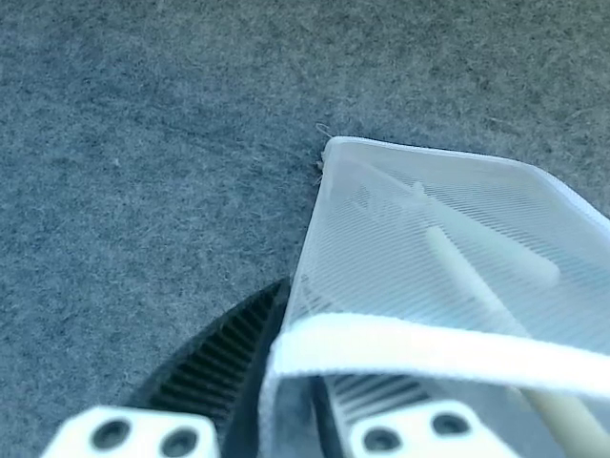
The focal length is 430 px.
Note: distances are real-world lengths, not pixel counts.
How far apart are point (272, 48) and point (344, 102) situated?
0.195ft

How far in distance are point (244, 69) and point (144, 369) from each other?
0.199 meters

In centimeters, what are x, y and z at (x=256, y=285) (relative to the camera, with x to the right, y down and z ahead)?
(-3.0, 3.5, 26.6)

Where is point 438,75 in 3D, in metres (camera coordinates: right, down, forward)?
(0.085, -0.098, 0.277)

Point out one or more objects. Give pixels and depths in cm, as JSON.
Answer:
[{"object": "pouch", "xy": [449, 239], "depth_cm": 25.0}]

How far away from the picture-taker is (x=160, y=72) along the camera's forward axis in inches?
11.06

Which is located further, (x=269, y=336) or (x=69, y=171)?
(x=69, y=171)

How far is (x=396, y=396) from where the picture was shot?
0.279ft

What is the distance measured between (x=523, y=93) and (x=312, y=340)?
245mm

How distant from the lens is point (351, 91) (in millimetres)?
277

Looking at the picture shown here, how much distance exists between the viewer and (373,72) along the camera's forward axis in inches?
10.94

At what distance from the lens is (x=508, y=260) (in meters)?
0.242

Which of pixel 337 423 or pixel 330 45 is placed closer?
pixel 337 423

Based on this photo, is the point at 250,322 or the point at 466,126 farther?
the point at 466,126

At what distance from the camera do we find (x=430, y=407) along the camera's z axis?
77 millimetres

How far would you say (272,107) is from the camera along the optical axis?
0.277m

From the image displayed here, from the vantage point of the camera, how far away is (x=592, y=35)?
27.7cm

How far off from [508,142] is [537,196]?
0.038 metres
